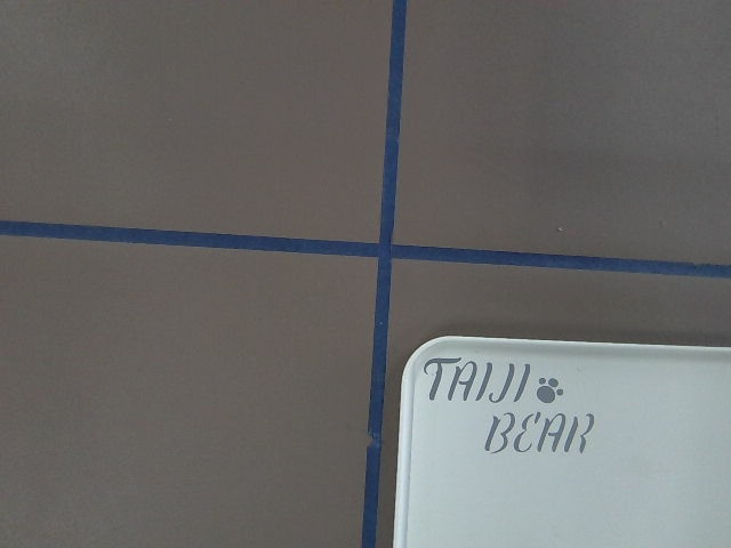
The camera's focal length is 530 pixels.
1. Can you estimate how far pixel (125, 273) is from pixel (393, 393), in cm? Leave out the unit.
20.6
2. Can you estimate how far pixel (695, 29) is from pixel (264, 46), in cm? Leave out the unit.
32.0
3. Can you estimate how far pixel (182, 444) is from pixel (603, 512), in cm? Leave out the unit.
31.1
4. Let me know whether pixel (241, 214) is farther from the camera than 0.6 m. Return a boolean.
False
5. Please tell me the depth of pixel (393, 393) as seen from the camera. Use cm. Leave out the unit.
38.3
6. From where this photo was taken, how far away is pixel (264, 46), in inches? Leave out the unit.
14.6
